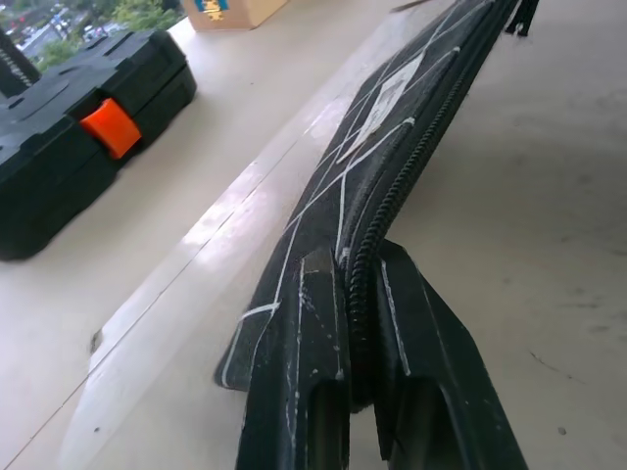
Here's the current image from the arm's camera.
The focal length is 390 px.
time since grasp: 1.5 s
Tell me the distance from the camera to the point at pixel x=401, y=181. [inches] Tell me briefly.
Answer:
Estimated at 3.1 inches.
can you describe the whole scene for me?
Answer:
a dark gripper is holding the edge of a black zippered pouch with white grid lines over a pale, scuffed surface. to the left there's a black case with an orange latch, and part of a cardboard box shows at the top. some greenery is visible in the top left corner.
At what distance from the camera does the surface at x=361, y=191 appear, in inches? Answer in a sentence.
Answer:
That's 3.3 inches.
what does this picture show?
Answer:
a close view of a gripper's two dark jaws pinching a black zippered pouch with white lines above a light-coloured surface.
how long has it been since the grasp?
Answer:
1.5 s
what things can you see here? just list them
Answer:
black pouch with white lines, gripper jaws, black case with orange latch, part of a cardboard box, pale surface, greenery
I'm trying to tell which is farther from the camera, the surface at x=268, y=347 or the surface at x=245, y=196. Answer in a sentence.
Answer:
The more distant is the surface at x=245, y=196.
